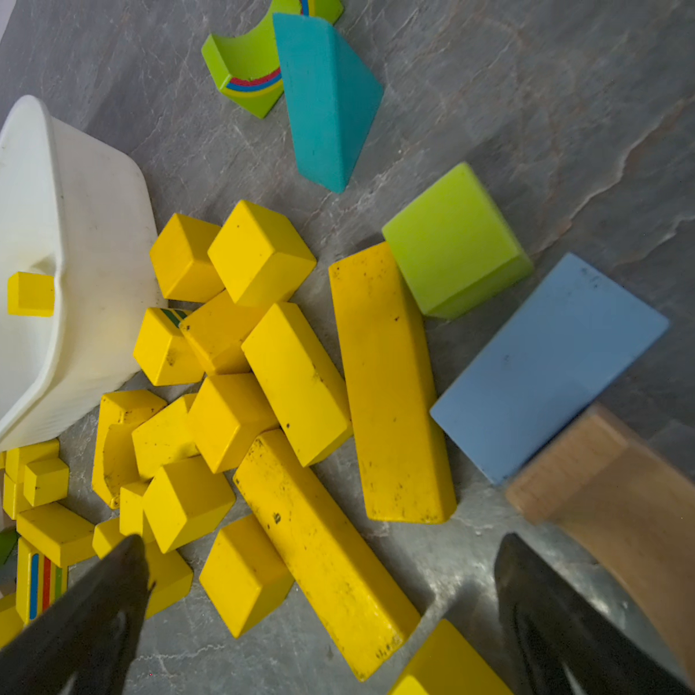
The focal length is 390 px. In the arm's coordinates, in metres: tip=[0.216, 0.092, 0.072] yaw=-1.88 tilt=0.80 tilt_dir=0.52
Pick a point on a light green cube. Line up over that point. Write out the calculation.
Light green cube: at (457, 241)
Spot straight below the gripper: (404, 502)
Gap right in the picture ≈ 0.023 m
Gap up in the picture ≈ 0.077 m
Picture right, in the arm's axes = (cos(yaw), sin(yaw)) = (cos(-1.88), sin(-1.88)) = (-0.304, -0.953)
Picture up, in the arm's axes = (-sin(yaw), cos(yaw)) = (0.953, -0.304)
Move = gap right × picture right + gap up × picture up = 0.023 × (-0.304, -0.953) + 0.077 × (0.953, -0.304) = (0.066, -0.045) m
Target = tip + move = (0.216, 0.092) + (0.066, -0.045) = (0.282, 0.047) m
Distance to move = √(0.066² + (-0.045)²) = 0.080 m
Lined up to begin with (within 0.02 m)? 0.080 ≥ 0.02, so no
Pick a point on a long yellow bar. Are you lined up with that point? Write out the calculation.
Long yellow bar: at (324, 554)
Spot straight below the gripper: (404, 502)
Gap right in the picture ≈ -0.034 m
Gap up in the picture ≈ -0.027 m
Picture right, in the arm's axes = (cos(yaw), sin(yaw)) = (cos(-1.88), sin(-1.88)) = (-0.304, -0.953)
Picture up, in the arm's axes = (-sin(yaw), cos(yaw)) = (0.953, -0.304)
Move = gap right × picture right + gap up × picture up = -0.034 × (-0.304, -0.953) + (-0.027) × (0.953, -0.304) = (-0.015, 0.041) m
Target = tip + move = (0.216, 0.092) + (-0.015, 0.041) = (0.201, 0.133) m
Distance to move = √((-0.015)² + 0.041²) = 0.044 m
Lined up (within 0.02 m)? 0.044 ≥ 0.02, so no
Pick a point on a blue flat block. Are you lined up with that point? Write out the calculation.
Blue flat block: at (547, 366)
Spot straight below the gripper: (404, 502)
Gap right in the picture ≈ 0.043 m
Gap up in the picture ≈ 0.044 m
Picture right, in the arm's axes = (cos(yaw), sin(yaw)) = (cos(-1.88), sin(-1.88)) = (-0.304, -0.953)
Picture up, in the arm's axes = (-sin(yaw), cos(yaw)) = (0.953, -0.304)
Move = gap right × picture right + gap up × picture up = 0.043 × (-0.304, -0.953) + 0.044 × (0.953, -0.304) = (0.029, -0.054) m
Target = tip + move = (0.216, 0.092) + (0.029, -0.054) = (0.245, 0.038) m
Distance to move = √(0.029² + (-0.054)²) = 0.061 m
Lined up (within 0.02 m)? 0.061 ≥ 0.02, so no
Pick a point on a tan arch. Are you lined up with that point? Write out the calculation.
Tan arch: at (660, 542)
Spot straight below the gripper: (404, 502)
Gap right in the picture ≈ 0.066 m
Gap up in the picture ≈ 0.003 m
Picture right, in the arm's axes = (cos(yaw), sin(yaw)) = (cos(-1.88), sin(-1.88)) = (-0.304, -0.953)
Picture up, in the arm's axes = (-sin(yaw), cos(yaw)) = (0.953, -0.304)
Move = gap right × picture right + gap up × picture up = 0.066 × (-0.304, -0.953) + 0.003 × (0.953, -0.304) = (-0.017, -0.064) m
Target = tip + move = (0.216, 0.092) + (-0.017, -0.064) = (0.199, 0.028) m
Distance to move = √((-0.017)² + (-0.064)²) = 0.066 m
Lined up (within 0.02 m)? 0.066 ≥ 0.02, so no
